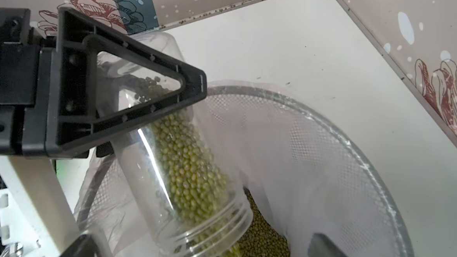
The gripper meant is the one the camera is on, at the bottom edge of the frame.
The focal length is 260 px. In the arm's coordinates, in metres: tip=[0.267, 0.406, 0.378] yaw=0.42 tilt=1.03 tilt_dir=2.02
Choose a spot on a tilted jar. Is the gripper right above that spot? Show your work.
Tilted jar: pixel (188, 182)
Where the gripper would land: (204, 255)
Gap right in the picture ≈ -0.009 m
Gap up in the picture ≈ 0.032 m
Picture right, in the arm's axes = (cos(yaw), sin(yaw)) = (cos(0.42), sin(0.42)) = (0.913, 0.408)
Picture up, in the arm's axes = (-sin(yaw), cos(yaw)) = (-0.408, 0.913)
Move = gap right × picture right + gap up × picture up = -0.009 × (0.913, 0.408) + 0.032 × (-0.408, 0.913) = (-0.021, 0.026) m
Target = tip + move = (0.267, 0.406) + (-0.021, 0.026) = (0.246, 0.432) m
Distance to move = √((-0.021)² + 0.026²) = 0.033 m
Lined up (within 0.02 m)? 0.033 ≥ 0.02, so no
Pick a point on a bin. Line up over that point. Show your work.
Bin: pixel (350, 146)
Where the gripper would land: (204, 255)
Gap right in the picture ≈ 0.115 m
Gap up in the picture ≈ 0.074 m
Picture right, in the arm's axes = (cos(yaw), sin(yaw)) = (cos(0.42), sin(0.42)) = (0.913, 0.408)
Picture up, in the arm's axes = (-sin(yaw), cos(yaw)) = (-0.408, 0.913)
Move = gap right × picture right + gap up × picture up = 0.115 × (0.913, 0.408) + 0.074 × (-0.408, 0.913) = (0.075, 0.114) m
Target = tip + move = (0.267, 0.406) + (0.075, 0.114) = (0.342, 0.520) m
Distance to move = √(0.075² + 0.114²) = 0.136 m
Lined up already (within 0.02 m)? 0.136 ≥ 0.02, so no
